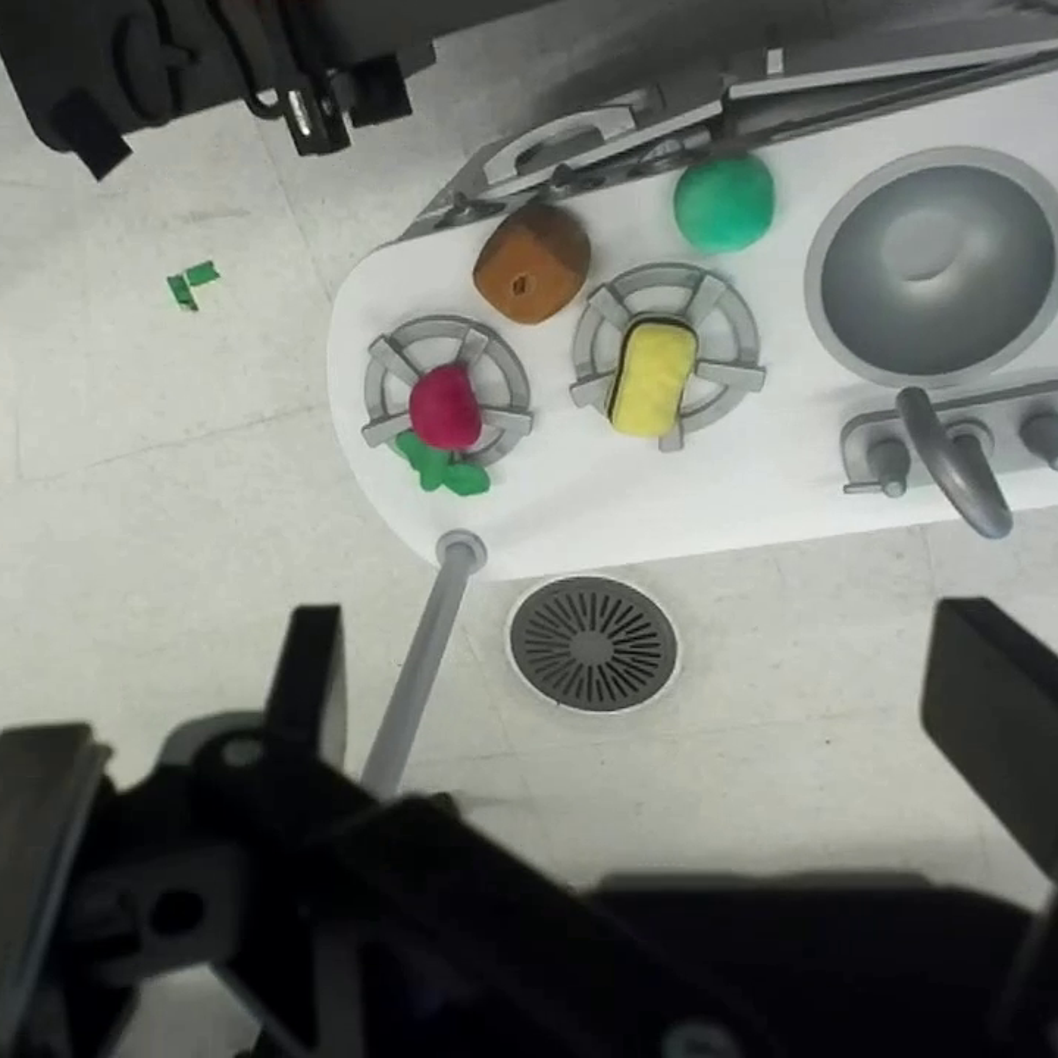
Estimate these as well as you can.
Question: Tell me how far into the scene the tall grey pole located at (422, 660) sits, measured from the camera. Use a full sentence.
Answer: From the lens, the tall grey pole located at (422, 660) is about 836 mm away.

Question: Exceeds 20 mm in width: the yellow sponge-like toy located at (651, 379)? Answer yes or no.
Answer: yes

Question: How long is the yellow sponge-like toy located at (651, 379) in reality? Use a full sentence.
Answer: The span of the yellow sponge-like toy located at (651, 379) along its longest direction is 83 mm.

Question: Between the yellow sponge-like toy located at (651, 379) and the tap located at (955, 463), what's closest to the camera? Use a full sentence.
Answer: Of the yellow sponge-like toy located at (651, 379) and the tap located at (955, 463), the lower depth value goes to the tap.

